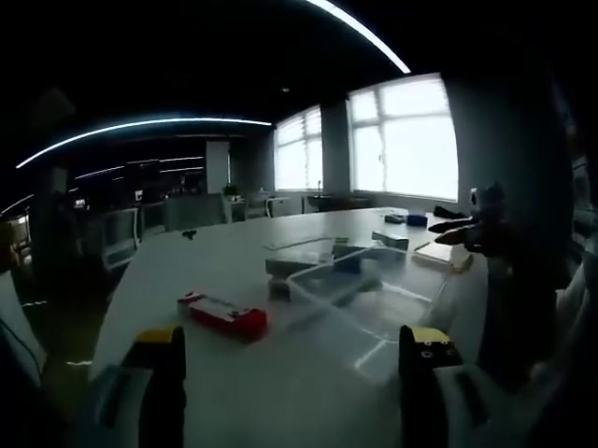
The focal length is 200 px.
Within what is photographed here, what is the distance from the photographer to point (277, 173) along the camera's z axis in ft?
15.970

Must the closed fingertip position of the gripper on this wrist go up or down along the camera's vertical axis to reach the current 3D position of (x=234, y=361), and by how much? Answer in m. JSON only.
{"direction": "down", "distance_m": 0.093}

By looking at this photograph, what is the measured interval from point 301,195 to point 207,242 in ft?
11.949

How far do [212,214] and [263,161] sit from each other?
4.309m

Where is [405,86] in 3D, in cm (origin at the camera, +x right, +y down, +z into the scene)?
(151.7, -211.3, 184.1)

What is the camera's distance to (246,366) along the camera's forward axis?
0.599 feet

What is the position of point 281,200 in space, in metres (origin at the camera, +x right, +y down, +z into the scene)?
(-0.292, -0.724, 3.827)

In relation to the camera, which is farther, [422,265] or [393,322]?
[422,265]

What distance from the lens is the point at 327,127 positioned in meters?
3.184

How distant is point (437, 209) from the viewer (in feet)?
4.814

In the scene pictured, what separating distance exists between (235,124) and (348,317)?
5.908m

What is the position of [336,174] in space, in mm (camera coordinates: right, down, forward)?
(689, -1083, 3228)

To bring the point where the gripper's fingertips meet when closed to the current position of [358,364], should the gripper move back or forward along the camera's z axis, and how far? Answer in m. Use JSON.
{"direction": "forward", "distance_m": 0.057}

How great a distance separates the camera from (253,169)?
555.8cm

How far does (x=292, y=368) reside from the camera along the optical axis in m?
0.183

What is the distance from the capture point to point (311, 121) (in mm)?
3550

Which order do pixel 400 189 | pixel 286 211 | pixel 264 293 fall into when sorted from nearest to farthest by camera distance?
1. pixel 264 293
2. pixel 400 189
3. pixel 286 211

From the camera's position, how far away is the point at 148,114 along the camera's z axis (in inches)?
98.28

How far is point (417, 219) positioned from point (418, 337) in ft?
3.746

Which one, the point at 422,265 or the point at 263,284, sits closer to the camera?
the point at 422,265

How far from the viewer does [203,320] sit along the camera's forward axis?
0.808ft

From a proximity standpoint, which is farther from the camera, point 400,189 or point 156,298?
point 400,189

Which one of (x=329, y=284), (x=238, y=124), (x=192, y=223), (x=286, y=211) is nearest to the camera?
(x=329, y=284)

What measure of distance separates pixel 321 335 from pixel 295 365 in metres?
0.061

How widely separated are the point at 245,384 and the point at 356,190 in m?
3.126

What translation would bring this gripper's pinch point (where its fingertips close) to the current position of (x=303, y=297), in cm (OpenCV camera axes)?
(1.0, 1.5, 8.5)

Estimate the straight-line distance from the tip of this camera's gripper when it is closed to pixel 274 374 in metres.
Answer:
0.110
